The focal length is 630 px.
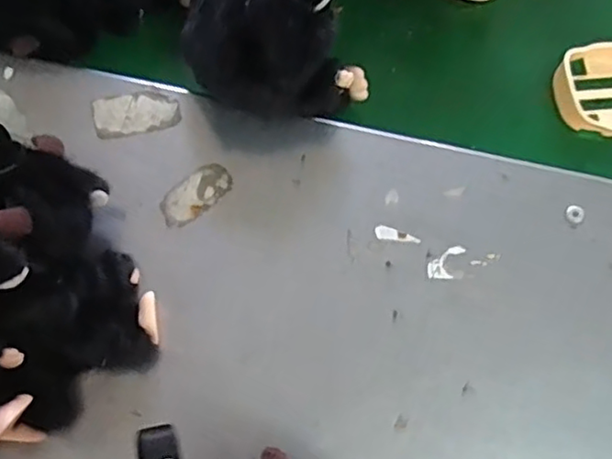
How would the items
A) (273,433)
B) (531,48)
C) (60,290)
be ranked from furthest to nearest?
1. (531,48)
2. (273,433)
3. (60,290)

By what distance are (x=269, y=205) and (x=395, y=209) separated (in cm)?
6.8

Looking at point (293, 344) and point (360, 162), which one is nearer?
point (293, 344)

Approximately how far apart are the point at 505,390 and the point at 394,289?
0.242 ft

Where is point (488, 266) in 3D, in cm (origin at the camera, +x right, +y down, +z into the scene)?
(9.5, 2.0, 33.6)

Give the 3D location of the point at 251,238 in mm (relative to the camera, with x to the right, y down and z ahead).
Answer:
(-30, 5, 336)

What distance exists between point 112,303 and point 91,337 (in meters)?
0.02

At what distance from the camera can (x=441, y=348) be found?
1.051ft

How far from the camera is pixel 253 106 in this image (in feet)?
1.11

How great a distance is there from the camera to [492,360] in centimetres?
32.0

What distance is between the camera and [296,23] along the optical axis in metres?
0.32

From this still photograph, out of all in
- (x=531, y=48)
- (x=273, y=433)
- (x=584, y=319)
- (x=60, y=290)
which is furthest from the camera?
(x=531, y=48)

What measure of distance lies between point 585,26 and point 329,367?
0.28m

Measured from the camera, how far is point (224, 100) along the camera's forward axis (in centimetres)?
33.9

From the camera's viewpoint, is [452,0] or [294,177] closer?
[294,177]

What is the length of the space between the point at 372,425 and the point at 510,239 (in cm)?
12.4

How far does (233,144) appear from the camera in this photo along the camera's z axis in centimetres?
35.5

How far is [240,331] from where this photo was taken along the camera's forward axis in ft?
1.04

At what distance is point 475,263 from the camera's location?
0.34 m

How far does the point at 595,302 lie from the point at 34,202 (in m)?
0.28

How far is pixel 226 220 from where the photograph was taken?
33.9cm

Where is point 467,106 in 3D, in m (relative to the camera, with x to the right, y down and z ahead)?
(0.098, -0.075, 0.404)
